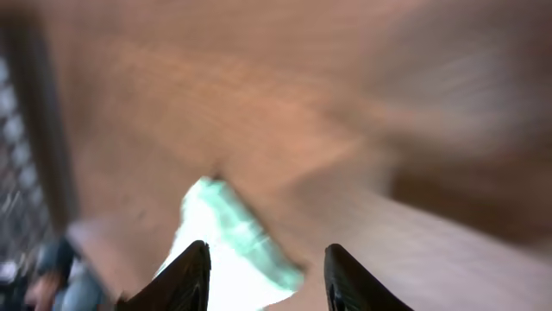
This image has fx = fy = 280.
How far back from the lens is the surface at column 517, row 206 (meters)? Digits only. 0.083
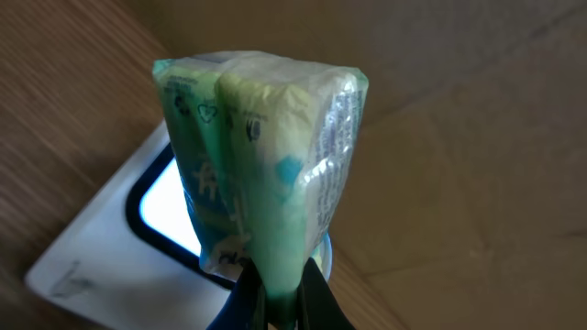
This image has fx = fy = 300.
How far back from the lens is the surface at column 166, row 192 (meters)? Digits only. 0.125
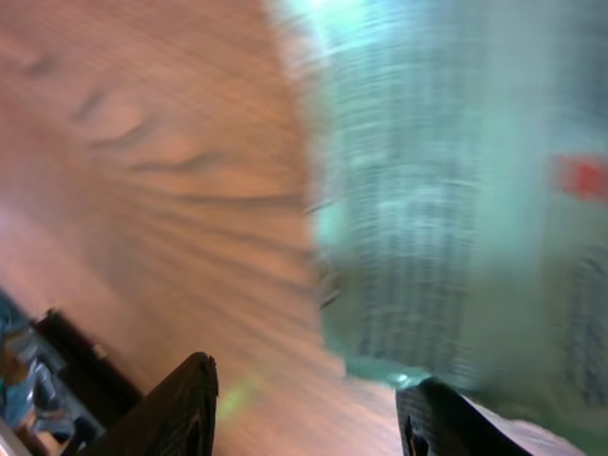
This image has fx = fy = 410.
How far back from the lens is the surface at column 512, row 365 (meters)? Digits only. 0.099
